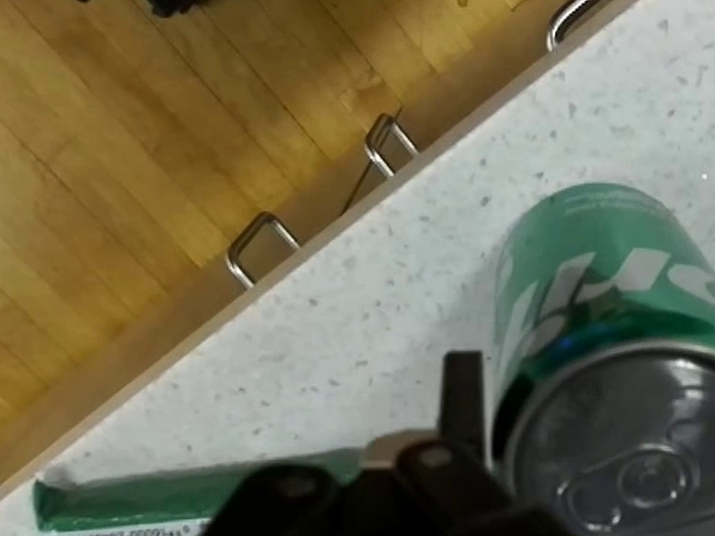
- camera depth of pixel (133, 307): 49 inches
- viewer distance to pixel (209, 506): 10 inches
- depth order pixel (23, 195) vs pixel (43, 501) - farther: pixel (23, 195)
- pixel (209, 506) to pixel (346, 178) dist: 35 inches
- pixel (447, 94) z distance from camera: 43 inches
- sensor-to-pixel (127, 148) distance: 46 inches
